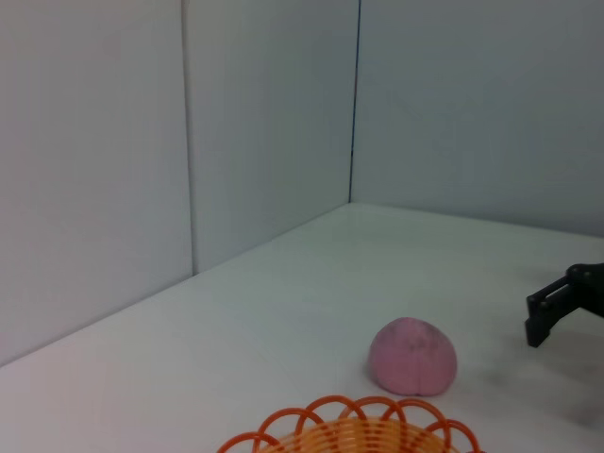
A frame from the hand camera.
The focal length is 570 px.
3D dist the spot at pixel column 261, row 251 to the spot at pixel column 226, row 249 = 5.3 cm
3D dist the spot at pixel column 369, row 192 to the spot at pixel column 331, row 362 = 50.1 cm
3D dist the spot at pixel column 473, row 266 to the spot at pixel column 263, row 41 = 35.5 cm
